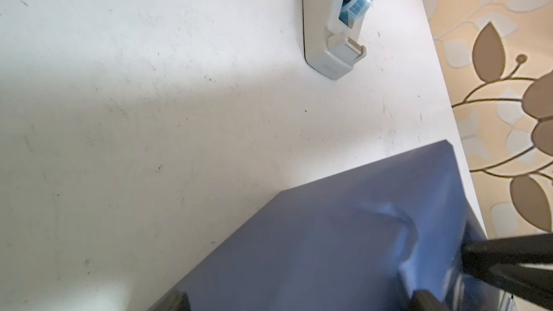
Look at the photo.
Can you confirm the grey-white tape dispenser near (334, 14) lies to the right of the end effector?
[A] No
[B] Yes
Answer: [B] Yes
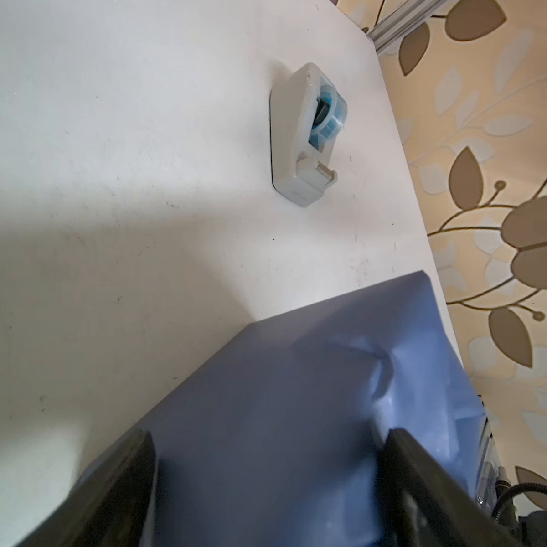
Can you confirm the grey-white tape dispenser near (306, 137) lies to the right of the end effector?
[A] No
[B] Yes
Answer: [B] Yes
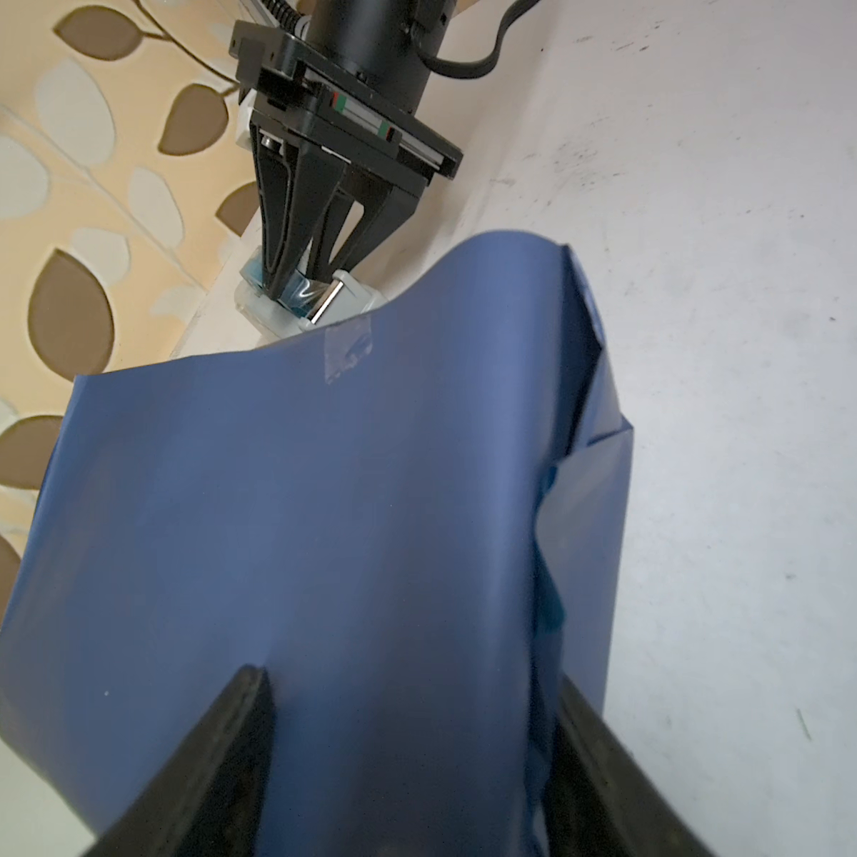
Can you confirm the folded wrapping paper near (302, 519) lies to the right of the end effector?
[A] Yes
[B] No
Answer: [B] No
